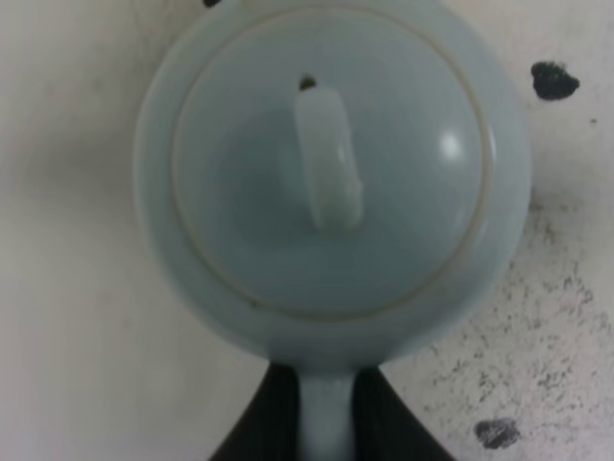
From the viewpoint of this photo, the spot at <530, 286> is 6.2 inches away.
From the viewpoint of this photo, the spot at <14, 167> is 6.8 inches away.
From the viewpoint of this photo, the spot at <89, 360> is 7.0 inches away.
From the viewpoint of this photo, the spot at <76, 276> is 6.9 inches away.
